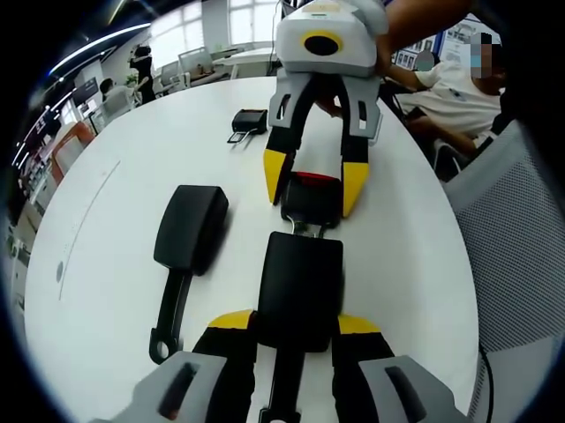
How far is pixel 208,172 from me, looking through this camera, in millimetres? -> 197
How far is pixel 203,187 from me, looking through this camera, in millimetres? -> 148
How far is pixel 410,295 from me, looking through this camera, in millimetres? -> 128
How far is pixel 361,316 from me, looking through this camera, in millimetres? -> 121
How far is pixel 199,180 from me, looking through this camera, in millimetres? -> 191
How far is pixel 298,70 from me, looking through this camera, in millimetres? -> 125
